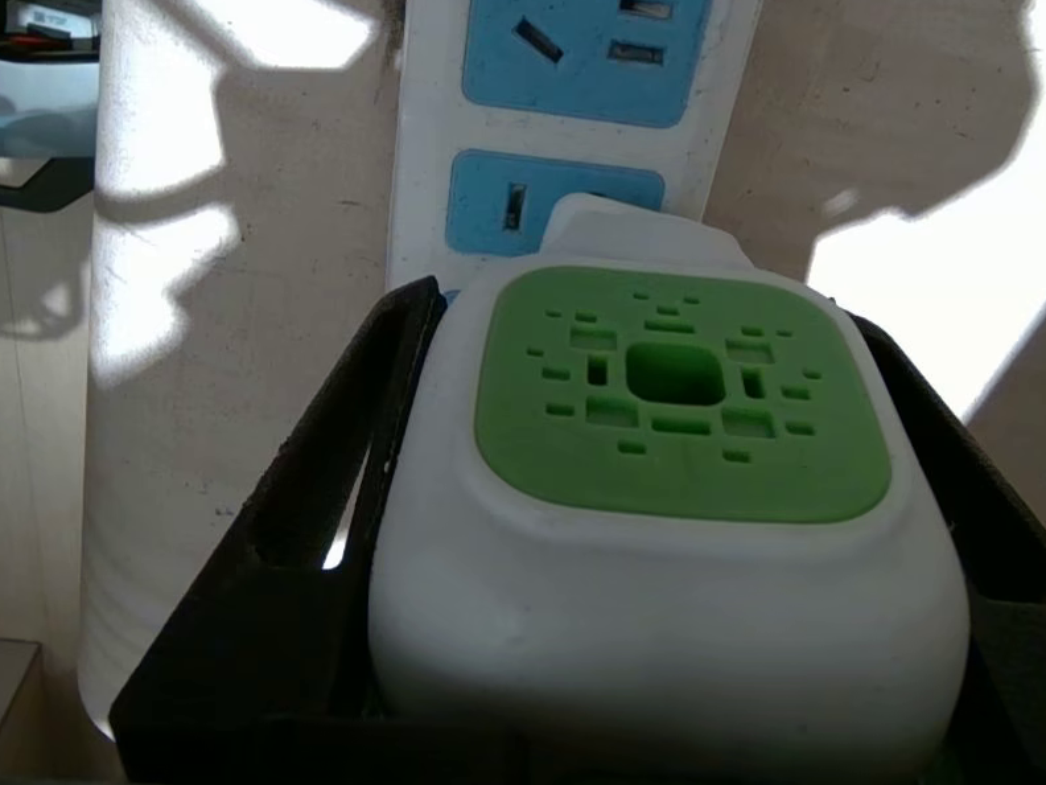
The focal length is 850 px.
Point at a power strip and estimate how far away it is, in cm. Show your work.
Pixel: (433, 74)
Endpoints: (401, 70), (737, 90)
Span in the image = √((737 - 401)² + (90 - 70)²) = 337 px
Actual span ≈ 5.4 cm
Depth = focal length · actual span / span in the image = 850 · 5.4 / 337 = 13.6 cm
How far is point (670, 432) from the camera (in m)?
0.076
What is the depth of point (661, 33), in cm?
13.0
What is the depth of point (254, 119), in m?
0.158
